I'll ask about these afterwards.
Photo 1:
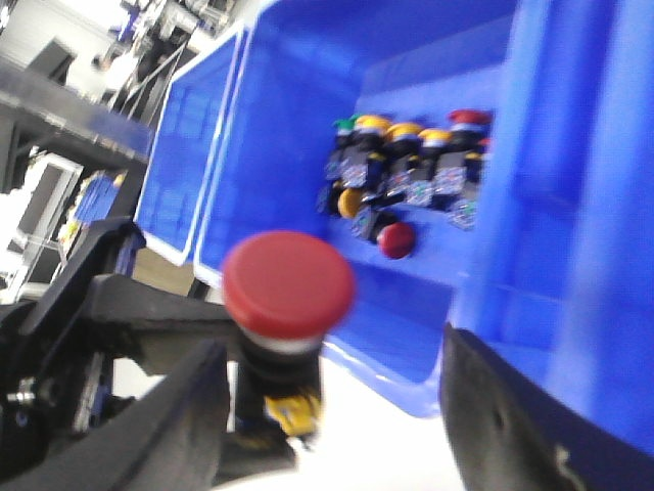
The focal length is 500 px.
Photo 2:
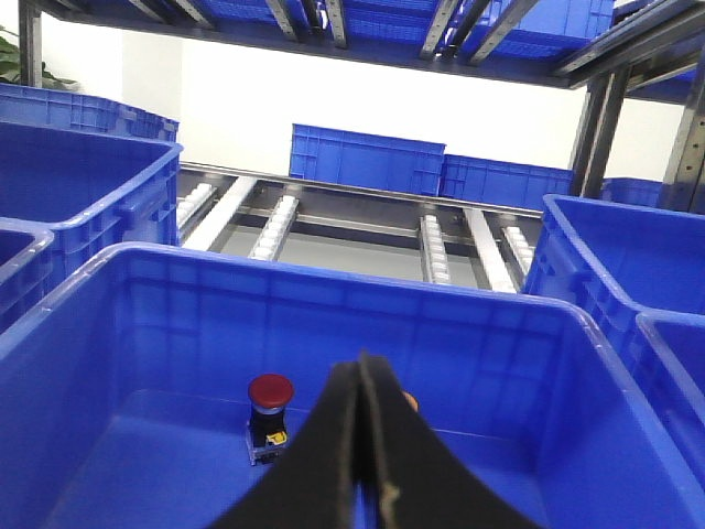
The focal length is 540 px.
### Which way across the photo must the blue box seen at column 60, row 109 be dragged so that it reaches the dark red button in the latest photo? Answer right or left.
right

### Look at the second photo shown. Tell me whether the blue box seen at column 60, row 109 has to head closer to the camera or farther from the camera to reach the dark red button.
closer

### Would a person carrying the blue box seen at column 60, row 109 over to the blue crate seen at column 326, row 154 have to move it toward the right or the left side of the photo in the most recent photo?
right

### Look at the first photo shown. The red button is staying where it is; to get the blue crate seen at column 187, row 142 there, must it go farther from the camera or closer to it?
closer

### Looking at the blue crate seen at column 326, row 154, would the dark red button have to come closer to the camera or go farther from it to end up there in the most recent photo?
farther

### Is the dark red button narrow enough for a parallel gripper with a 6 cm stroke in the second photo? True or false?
True

